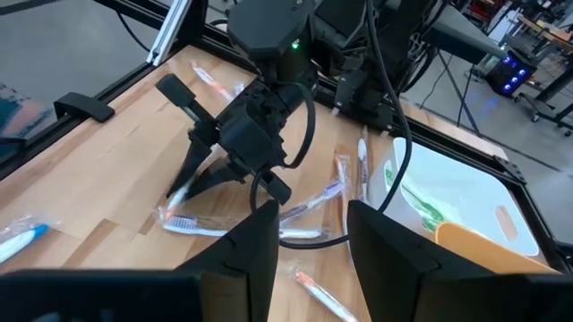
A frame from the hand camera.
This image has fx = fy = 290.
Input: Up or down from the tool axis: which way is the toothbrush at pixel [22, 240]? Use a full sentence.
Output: For pointing at the toothbrush at pixel [22, 240], the required vertical shift in the gripper frame is down.
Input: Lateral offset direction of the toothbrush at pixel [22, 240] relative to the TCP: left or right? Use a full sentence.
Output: With respect to the fingers, the toothbrush at pixel [22, 240] is located on the left.
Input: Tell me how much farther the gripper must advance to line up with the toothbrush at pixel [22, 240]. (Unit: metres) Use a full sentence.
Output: The forward distance from the fingertips along the tool axis to the toothbrush at pixel [22, 240] is 0.105 metres.
